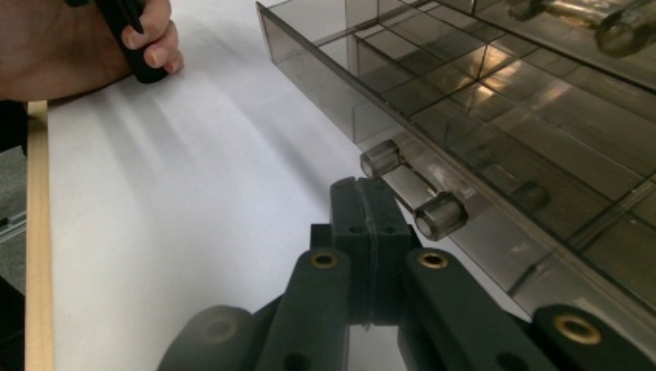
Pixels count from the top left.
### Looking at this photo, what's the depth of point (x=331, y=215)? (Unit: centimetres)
Roughly 8.7 cm

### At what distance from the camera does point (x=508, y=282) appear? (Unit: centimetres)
Roughly 8.6 cm

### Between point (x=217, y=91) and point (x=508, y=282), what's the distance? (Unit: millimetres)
Roughly 210 mm

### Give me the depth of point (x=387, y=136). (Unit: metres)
Roughly 0.109 m

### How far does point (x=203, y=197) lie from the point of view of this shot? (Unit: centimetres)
Roughly 17.3 cm

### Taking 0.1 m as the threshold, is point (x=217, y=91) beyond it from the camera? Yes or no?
Yes

